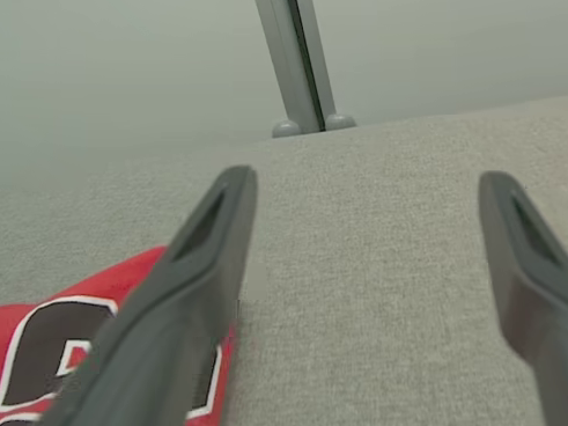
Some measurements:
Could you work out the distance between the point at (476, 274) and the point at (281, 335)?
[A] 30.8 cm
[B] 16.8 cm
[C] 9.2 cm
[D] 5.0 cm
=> C
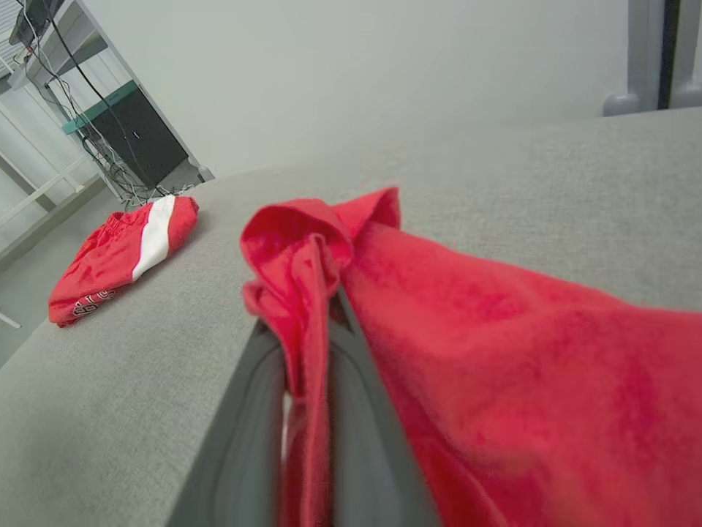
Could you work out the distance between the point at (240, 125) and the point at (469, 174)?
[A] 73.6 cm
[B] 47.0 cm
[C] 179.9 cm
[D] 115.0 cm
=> A
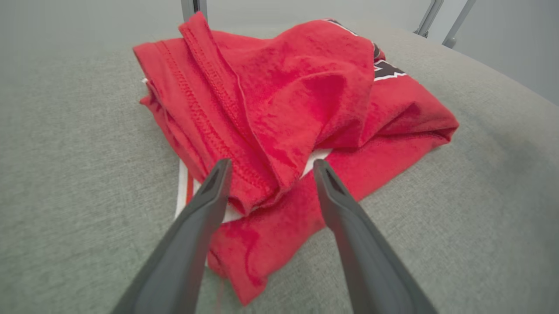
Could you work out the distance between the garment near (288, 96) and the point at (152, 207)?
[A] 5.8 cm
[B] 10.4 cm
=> B
